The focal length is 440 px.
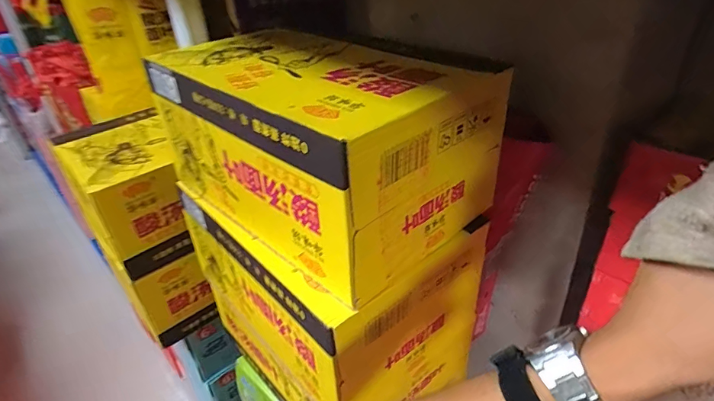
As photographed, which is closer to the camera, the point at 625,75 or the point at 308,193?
the point at 308,193

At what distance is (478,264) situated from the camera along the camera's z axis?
617 millimetres

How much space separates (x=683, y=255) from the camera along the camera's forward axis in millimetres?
227

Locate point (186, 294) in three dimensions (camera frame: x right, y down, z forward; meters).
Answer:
(-0.345, 0.191, 0.882)

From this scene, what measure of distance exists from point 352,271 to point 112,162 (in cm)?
54.7

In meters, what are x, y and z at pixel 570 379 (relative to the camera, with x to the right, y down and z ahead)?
(0.126, 0.106, 0.257)

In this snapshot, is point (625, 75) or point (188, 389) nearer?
point (625, 75)

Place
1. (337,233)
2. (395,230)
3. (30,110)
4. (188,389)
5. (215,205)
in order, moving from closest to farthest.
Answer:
(337,233)
(395,230)
(215,205)
(30,110)
(188,389)

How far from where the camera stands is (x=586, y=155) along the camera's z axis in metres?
0.634

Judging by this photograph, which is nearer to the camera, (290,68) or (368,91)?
(368,91)

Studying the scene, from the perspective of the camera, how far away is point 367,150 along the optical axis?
1.228 ft

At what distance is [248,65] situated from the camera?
21.43 inches

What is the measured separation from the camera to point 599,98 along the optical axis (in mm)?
594

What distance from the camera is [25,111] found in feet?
6.476

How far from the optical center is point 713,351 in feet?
0.737

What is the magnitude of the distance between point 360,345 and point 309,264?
0.357 ft

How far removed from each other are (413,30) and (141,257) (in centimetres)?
62.5

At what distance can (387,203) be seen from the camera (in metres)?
0.429

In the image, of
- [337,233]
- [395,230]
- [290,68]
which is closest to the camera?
[337,233]

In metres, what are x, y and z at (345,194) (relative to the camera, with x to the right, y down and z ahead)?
(-0.010, -0.005, 0.382)

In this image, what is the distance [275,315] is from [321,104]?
0.959 ft

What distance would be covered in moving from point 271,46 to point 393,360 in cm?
45.7

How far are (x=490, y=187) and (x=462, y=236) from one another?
77mm
